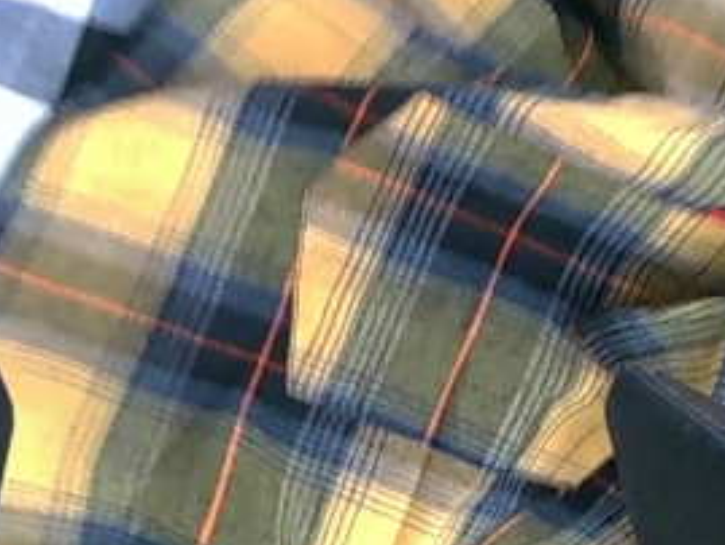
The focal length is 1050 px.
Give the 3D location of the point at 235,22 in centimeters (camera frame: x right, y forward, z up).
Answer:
(-4.9, 40.0, 9.5)

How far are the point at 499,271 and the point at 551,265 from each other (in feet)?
0.060

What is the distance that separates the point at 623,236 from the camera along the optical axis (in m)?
0.371

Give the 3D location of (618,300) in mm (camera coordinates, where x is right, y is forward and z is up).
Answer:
(91, 379, -10)

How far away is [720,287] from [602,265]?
0.041 m

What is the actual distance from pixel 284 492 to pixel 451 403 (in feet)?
0.237

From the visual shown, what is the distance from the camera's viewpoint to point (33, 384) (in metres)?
0.328

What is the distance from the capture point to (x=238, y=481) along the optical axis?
0.331m

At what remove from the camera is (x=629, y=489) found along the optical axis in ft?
0.503

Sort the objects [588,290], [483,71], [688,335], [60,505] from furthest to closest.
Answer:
[483,71]
[588,290]
[688,335]
[60,505]

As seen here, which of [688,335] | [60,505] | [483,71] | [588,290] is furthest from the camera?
[483,71]

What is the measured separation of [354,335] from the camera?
0.369m

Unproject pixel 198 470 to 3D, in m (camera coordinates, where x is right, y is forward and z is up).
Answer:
(-0.052, 0.328, -0.062)

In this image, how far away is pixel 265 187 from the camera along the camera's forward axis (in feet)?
1.236

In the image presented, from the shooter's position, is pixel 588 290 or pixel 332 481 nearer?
pixel 332 481

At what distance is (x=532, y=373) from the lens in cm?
38.6

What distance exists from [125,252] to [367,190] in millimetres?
91

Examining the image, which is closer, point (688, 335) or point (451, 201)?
point (688, 335)

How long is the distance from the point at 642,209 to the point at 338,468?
13.7cm

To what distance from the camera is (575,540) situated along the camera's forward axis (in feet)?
1.353

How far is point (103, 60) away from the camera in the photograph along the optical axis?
0.404m

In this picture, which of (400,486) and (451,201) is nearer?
(400,486)

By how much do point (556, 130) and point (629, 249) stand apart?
0.049 meters
